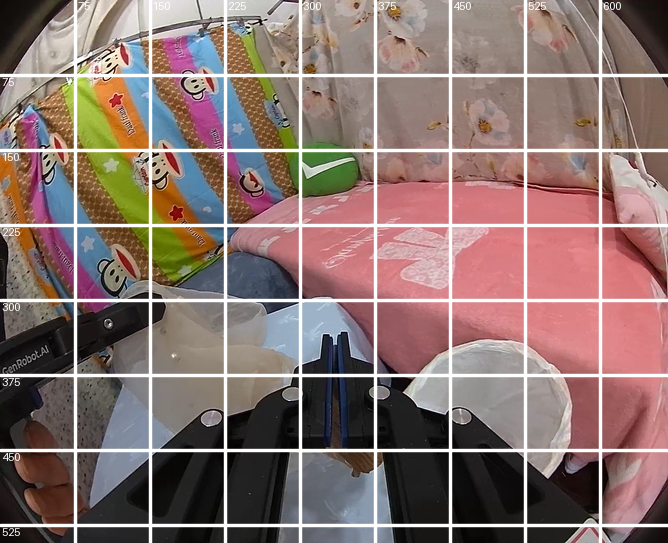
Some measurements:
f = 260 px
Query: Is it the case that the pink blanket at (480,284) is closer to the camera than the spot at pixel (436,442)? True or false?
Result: False.
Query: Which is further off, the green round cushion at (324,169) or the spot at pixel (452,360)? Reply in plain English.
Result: Of the green round cushion at (324,169) and the spot at pixel (452,360), the one farther from the camera is the green round cushion at (324,169).
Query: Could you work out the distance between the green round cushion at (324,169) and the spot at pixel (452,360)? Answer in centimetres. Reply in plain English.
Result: The distance from the green round cushion at (324,169) to the spot at pixel (452,360) is 111.7cm.
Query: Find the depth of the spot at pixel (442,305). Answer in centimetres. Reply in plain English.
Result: From the lens, the spot at pixel (442,305) is about 41.3cm away.
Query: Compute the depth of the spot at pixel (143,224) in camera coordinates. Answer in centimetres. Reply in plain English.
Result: Measured from the camera, the spot at pixel (143,224) is 80.0cm away.
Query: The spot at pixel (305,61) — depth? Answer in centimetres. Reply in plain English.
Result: The range from the camera to the spot at pixel (305,61) is 88.2cm.
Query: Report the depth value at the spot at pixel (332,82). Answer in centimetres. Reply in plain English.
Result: The distance from the camera to the spot at pixel (332,82) is 94.0cm.
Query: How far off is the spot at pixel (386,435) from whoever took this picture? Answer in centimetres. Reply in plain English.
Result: From the viewpoint of this photo, the spot at pixel (386,435) is 6.6cm away.
